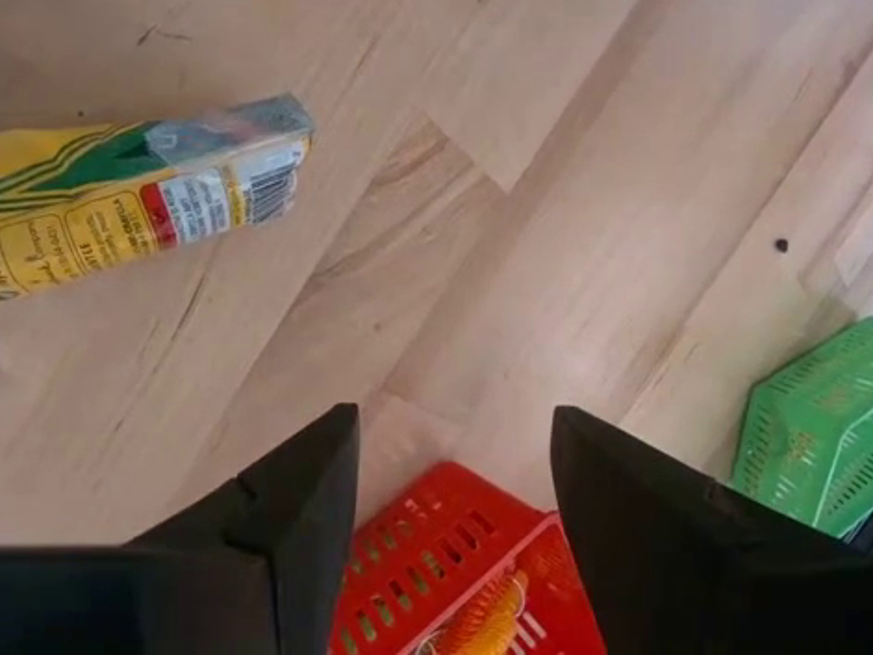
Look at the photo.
What would it take, sideways and vertically, for the arm to point at the red tray @ [443, 572] (mm)?
left 0, down 88

Along the approach direction, how far must the gripper still advance to reach the red tray @ [443, 572] (mm)? Number only.
58

